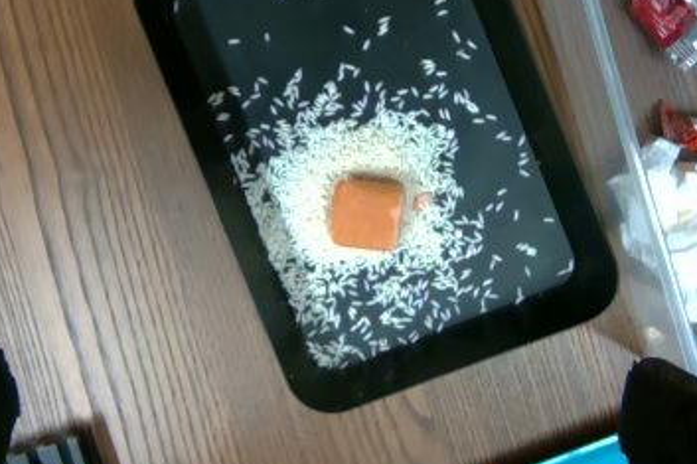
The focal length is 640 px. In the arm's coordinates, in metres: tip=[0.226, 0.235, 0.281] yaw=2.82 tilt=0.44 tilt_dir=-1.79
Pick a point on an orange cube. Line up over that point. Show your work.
Orange cube: at (368, 204)
Going straight down, the gripper lands at: (338, 209)
Offset right in the picture ≈ 0.016 m
Offset up in the picture ≈ 0.003 m
Picture right, in the arm's axes = (cos(yaw), sin(yaw)) = (cos(2.82), sin(2.82)) = (-0.949, 0.316)
Picture up, in the arm's axes = (-sin(yaw), cos(yaw)) = (-0.316, -0.949)
Move = offset right * picture right + offset up * picture up = 0.016 * (-0.949, 0.316) + 0.003 * (-0.316, -0.949) = (-0.016, 0.002) m
Goal = tip + move = (0.226, 0.235) + (-0.016, 0.002) = (0.210, 0.237) m
Distance to move = sqrt((-0.016)^2 + 0.002^2) = 0.016 m
Lined up before the move (within 0.02 m)? 0.016 < 0.02, so yes
